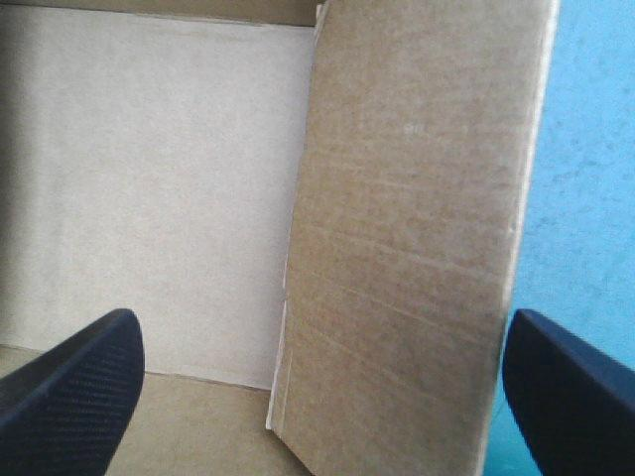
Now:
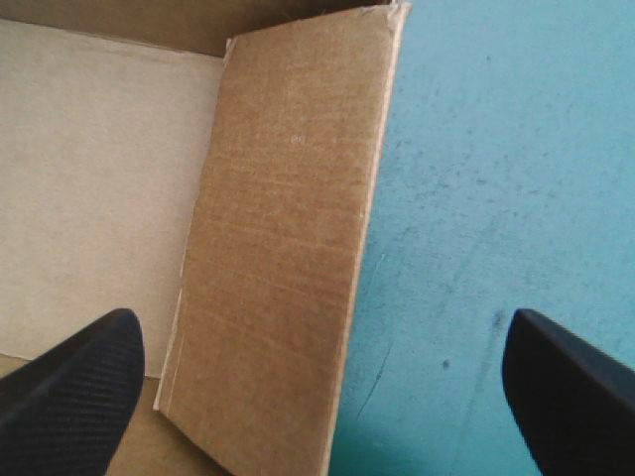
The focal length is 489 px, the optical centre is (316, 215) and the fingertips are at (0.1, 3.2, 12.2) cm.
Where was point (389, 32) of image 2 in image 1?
out of view
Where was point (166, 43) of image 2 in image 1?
[242, 16]
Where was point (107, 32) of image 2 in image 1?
[177, 11]
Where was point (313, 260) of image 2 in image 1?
[442, 284]
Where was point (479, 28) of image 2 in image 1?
out of view
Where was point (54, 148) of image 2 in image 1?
[137, 149]
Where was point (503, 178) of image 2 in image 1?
out of view
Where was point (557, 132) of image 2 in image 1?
out of view
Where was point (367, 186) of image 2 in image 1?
[518, 191]
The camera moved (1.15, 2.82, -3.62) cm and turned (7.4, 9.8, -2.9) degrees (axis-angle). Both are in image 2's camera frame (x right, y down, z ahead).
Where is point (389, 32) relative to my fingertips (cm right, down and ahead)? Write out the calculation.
Same point in image 1: out of view, so can't triangulate
Depth ≈ 15.3 cm
Right of the camera = (x - centre x) × depth / focal length = (389 - 316) × 15.3 / 489 = 2.3 cm
Down from the camera = (y - centre y) × depth / focal length = (32 - 215) × 15.3 / 489 = -5.7 cm
From the fingertips = (right, down, depth) - fingertips = (2.3, -5.7, 15.3) - (0.1, 3.2, 12.2) = (2.2, -8.9, 3.1) cm
Is that point where the fingertips would close? no
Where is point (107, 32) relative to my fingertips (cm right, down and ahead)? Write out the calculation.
Same point in image 1: (177, 11)
Lens distortion: small
Without the rotation = (177, 11) rotated by (-7.4, -9.8, 2.9) degrees = (99, 63)
Disparity in y = 63 - 32 = 31 px
Pixels from centre = 63 - 215 = -152 px
Depth = (focal length × move down - pixels from centre × move ahead) / disparity = (489 × 2.82 - (-152) × (-3.62)) / 31 = (1378.98 - 550.24) / 31 = 828.74 / 31 = 26.7 cm
Right of the camera ≈ -11.3 cm
Down from the camera ≈ -9.9 cm
From the fingertips = (right, down, depth) - fingertips = (-11.3, -9.9, 26.7) - (0.1, 3.2, 12.2) = (-11.4, -13.1, 14.5) cm
Is that point where the fingertips would close? no
